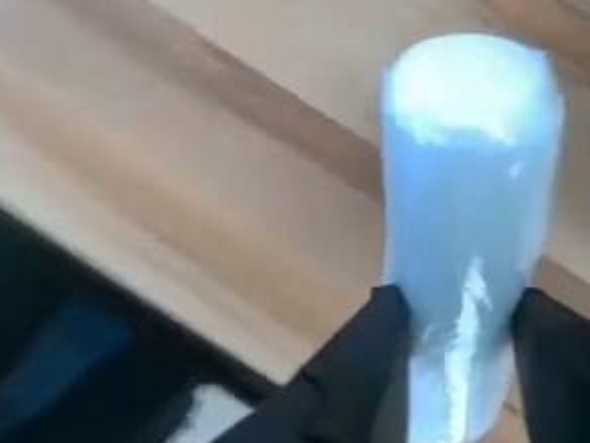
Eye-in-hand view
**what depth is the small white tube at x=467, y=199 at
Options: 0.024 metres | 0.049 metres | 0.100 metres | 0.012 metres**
0.100 metres

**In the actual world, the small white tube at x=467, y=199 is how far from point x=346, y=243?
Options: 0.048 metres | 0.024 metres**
0.048 metres

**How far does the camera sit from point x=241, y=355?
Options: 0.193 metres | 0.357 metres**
0.193 metres

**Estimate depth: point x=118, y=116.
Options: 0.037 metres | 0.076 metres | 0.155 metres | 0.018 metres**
0.155 metres

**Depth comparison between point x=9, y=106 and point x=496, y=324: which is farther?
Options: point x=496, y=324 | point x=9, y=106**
point x=9, y=106

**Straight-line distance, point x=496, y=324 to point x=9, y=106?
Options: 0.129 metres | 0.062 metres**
0.129 metres

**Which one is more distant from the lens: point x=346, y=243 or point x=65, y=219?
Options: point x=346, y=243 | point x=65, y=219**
point x=65, y=219

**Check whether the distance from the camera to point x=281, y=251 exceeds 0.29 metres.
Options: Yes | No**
No

